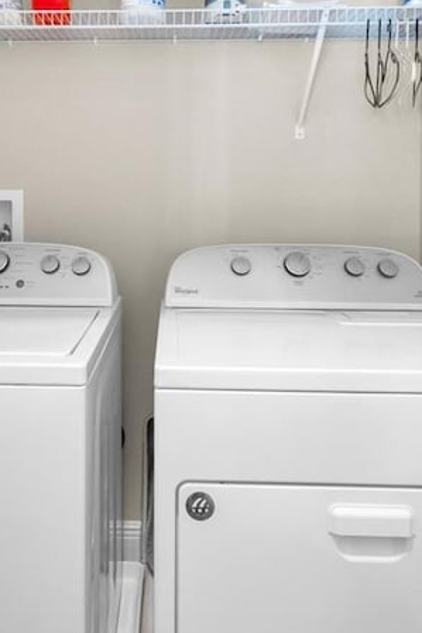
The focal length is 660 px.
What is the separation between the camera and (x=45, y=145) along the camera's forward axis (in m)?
2.00

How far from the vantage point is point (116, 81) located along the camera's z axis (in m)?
1.97

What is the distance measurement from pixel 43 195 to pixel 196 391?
1.14m

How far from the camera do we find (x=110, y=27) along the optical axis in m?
1.68

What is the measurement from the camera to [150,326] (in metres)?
2.13

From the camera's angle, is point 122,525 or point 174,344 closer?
point 174,344

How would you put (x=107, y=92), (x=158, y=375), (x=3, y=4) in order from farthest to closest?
(x=107, y=92) > (x=3, y=4) > (x=158, y=375)

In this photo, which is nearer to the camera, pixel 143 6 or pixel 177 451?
pixel 177 451

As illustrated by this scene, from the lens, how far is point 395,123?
6.72ft

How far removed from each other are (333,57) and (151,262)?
2.80 ft

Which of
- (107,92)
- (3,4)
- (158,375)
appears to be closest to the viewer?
(158,375)

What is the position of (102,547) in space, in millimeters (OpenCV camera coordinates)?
(-240, 491, 1499)

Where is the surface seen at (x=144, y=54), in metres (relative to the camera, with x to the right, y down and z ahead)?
(-0.21, -0.82, 1.95)

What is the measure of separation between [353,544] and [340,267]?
859 millimetres

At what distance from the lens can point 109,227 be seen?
6.75 feet

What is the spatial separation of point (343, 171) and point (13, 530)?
1.42m

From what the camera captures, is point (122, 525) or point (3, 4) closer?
point (3, 4)

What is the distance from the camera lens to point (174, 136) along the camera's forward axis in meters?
2.01

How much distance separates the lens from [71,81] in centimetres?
196

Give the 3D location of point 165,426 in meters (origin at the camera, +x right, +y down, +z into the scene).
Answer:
(-0.08, 0.18, 1.15)

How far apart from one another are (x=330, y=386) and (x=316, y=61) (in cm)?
109

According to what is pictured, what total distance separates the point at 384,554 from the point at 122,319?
1091 mm

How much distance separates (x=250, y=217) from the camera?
2070 millimetres
